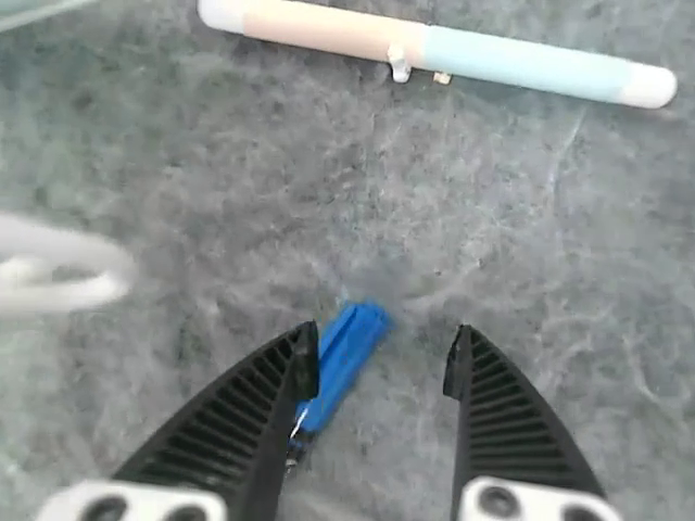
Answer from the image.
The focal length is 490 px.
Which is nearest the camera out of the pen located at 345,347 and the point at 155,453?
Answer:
The point at 155,453 is in front.
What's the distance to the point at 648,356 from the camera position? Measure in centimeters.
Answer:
It's about 14.2 centimeters away.
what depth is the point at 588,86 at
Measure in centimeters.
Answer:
Maybe 14.3 centimeters.
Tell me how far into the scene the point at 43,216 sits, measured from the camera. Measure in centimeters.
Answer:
Depth: 16.7 centimeters.
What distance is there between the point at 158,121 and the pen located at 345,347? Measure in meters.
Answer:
I get 0.098 meters.
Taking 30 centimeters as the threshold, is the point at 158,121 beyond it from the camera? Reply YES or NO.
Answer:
NO
